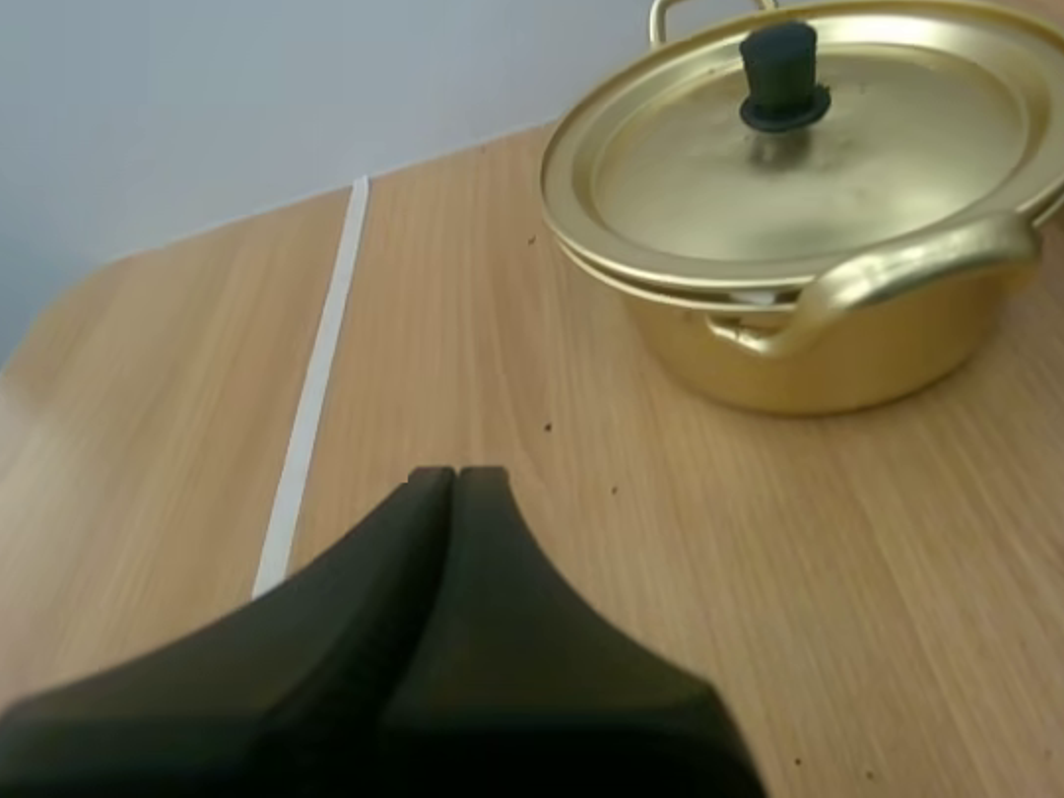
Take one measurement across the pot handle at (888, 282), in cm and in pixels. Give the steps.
Actual size: about 8.0 cm
Endpoints: (720, 340), (1035, 232)
Apparent size = sqrt((1035 - 720)^2 + (340 - 232)^2) = 333 px
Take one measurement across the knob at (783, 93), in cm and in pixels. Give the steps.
Actual size: about 3.2 cm
Endpoints: (782, 24), (785, 131)
Apparent size = sqrt((785 - 782)^2 + (131 - 24)^2) = 107 px
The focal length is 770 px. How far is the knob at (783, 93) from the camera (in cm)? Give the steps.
Depth = focal length * actual size / apparent size = 770 * 3.2 / 107 = 23.0 cm
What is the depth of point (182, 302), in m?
0.439
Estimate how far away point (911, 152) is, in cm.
21.8
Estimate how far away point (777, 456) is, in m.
0.243
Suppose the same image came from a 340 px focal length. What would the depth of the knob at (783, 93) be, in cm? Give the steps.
Depth = focal length * actual size / apparent size = 340 * 3.2 / 107 = 10.2 cm
